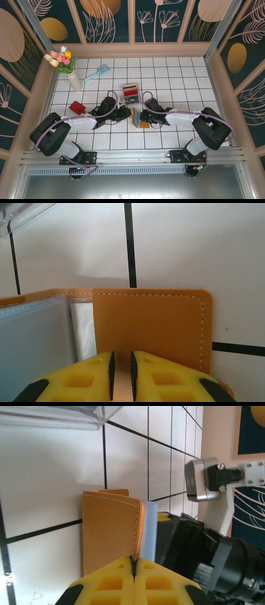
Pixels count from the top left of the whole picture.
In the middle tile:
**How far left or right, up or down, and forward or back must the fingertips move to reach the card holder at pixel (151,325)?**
Right: 0.014 metres, up: 0.019 metres and forward: 0.005 metres.

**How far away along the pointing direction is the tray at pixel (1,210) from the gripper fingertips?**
0.076 metres.

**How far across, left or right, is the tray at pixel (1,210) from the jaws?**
Left: 0.089 metres.

